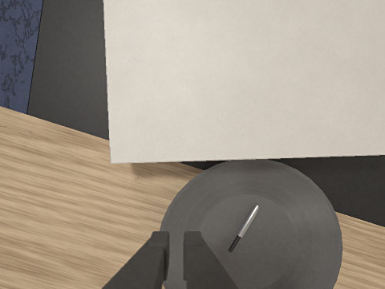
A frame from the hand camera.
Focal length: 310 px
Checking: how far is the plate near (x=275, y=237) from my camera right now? about 299 mm
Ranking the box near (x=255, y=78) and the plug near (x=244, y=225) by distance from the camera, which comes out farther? the plug
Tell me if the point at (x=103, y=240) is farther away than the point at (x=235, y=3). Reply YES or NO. YES
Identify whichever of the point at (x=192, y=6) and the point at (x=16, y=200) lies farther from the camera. the point at (x=16, y=200)
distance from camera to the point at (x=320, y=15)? about 229 mm
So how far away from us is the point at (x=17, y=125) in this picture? about 295 mm
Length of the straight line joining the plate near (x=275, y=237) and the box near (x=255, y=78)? about 157 mm
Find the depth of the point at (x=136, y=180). about 299 mm
